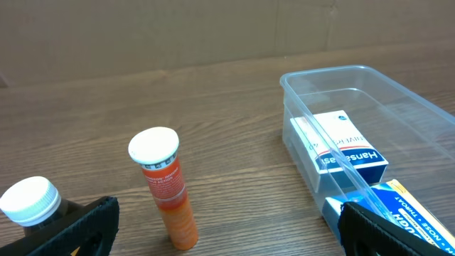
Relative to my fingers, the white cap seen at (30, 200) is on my left.
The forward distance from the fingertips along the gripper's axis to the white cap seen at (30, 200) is 4.8 cm.
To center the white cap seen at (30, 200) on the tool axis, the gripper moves 13.5 cm to the left and 4.1 cm down.
